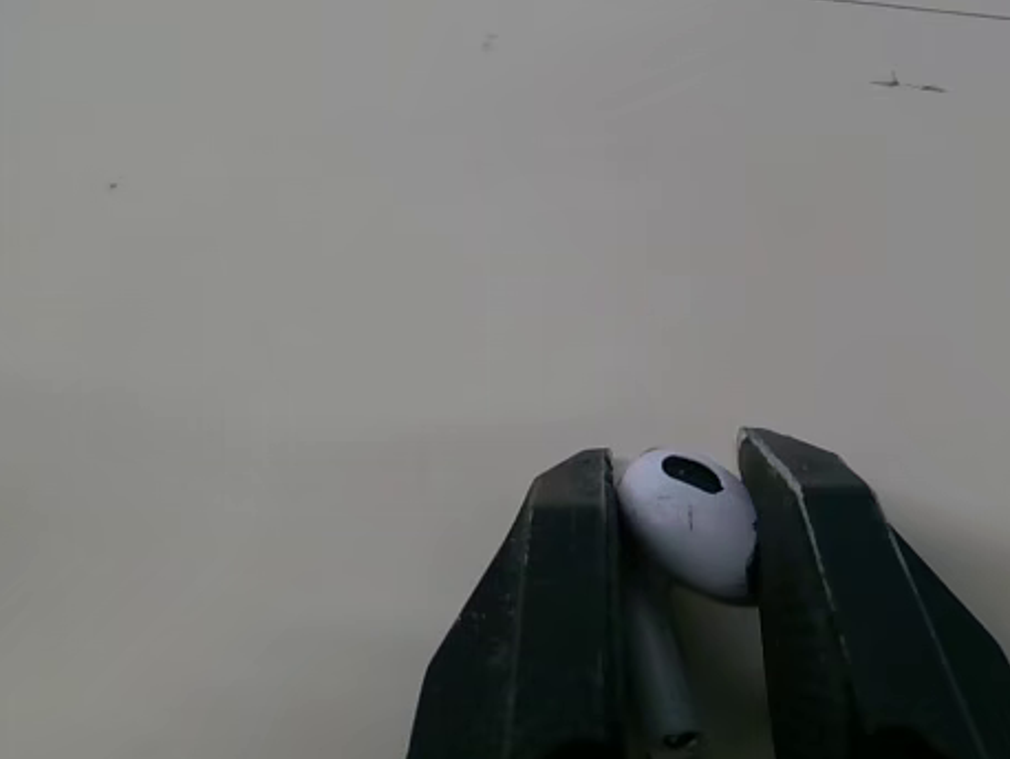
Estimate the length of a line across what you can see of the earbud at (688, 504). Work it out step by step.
Physical size ≈ 1.4 cm
Edges: (679, 581), (695, 454)
Apparent size = √((695 − 679)² + (581 − 454)²) = 128 px
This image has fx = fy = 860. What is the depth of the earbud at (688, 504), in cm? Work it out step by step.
Distance = focal length × physical size / apparent size = 860 × 1.4 / 128 = 9.4 cm
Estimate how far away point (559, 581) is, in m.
0.069
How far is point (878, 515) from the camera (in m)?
0.074
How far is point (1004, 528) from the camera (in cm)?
9.8
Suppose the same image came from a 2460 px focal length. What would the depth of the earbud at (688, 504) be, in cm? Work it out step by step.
Distance = focal length × physical size / apparent size = 2460 × 1.4 / 128 = 26.9 cm
